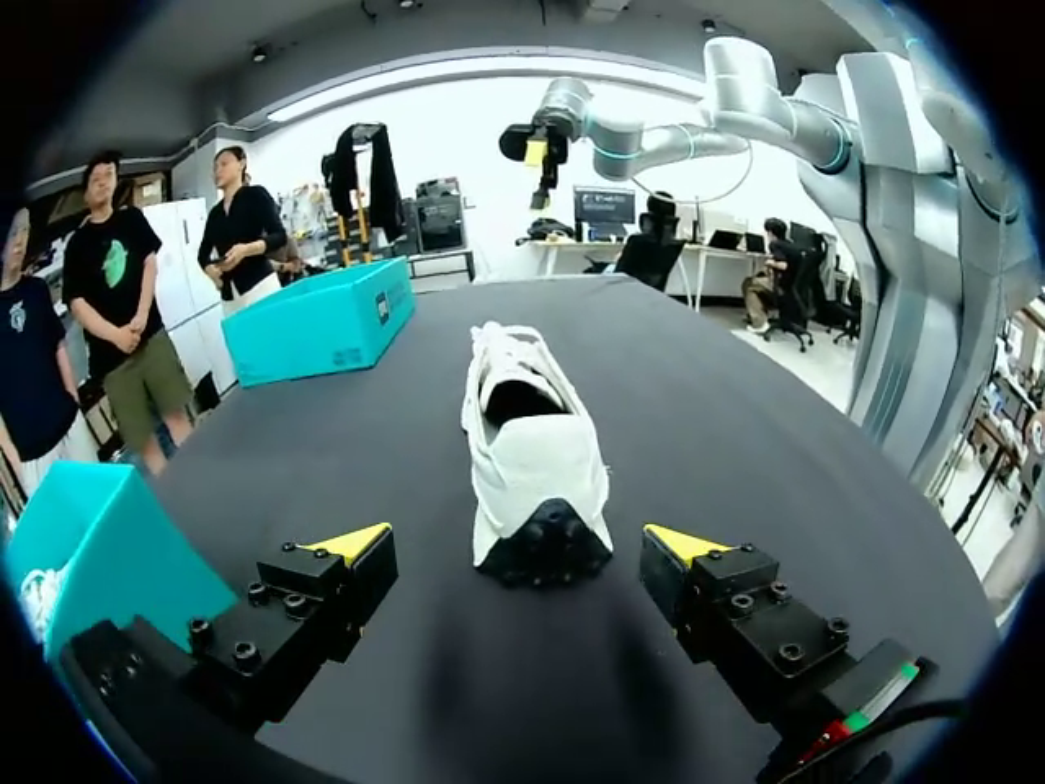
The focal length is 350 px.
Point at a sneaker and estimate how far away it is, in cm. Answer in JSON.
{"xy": [526, 451], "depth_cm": 15.9}
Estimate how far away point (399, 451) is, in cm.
32.9
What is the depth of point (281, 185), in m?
2.35
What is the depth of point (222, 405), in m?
0.45
